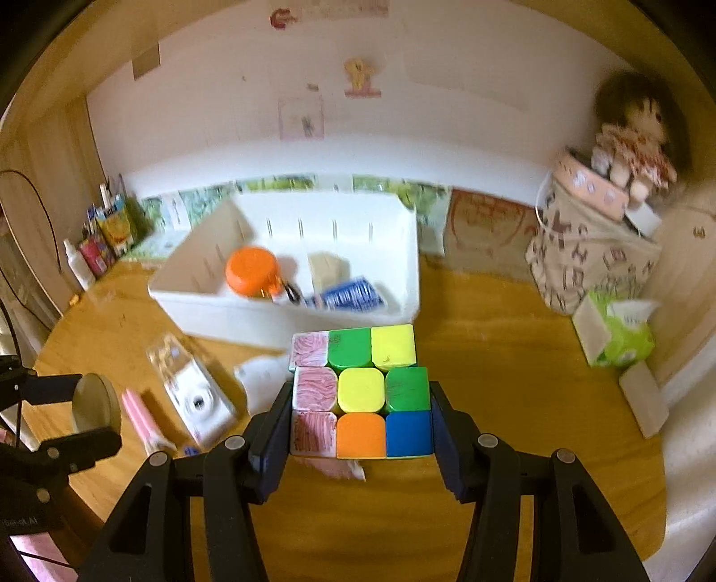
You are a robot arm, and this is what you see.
Which direction, left or right, would a camera pan that heads away from the white bin @ (215, 304)?
(A) left
(B) right
Answer: B
Which side edge of the image is the white bin @ (215, 304) close to, left or right?
(A) left
(B) right
Answer: A
